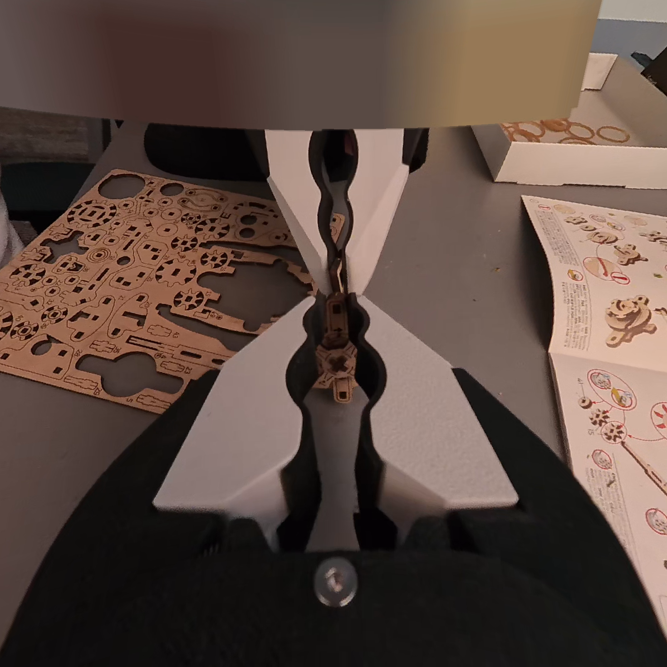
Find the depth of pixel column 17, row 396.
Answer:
about 7.0in
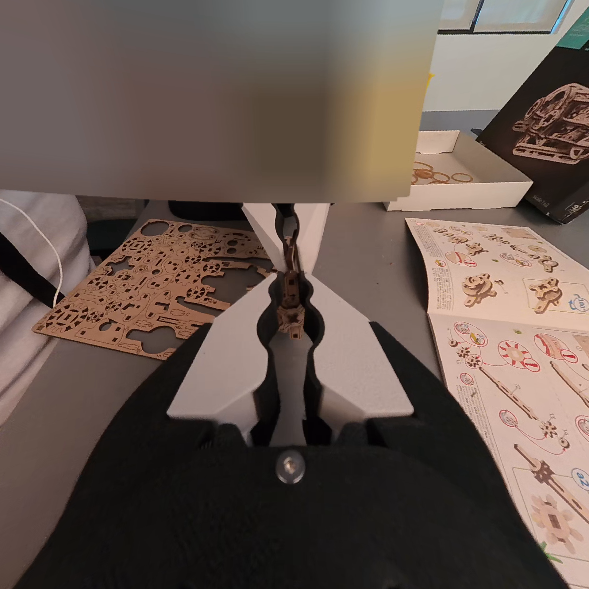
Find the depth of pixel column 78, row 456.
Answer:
about 5.7in
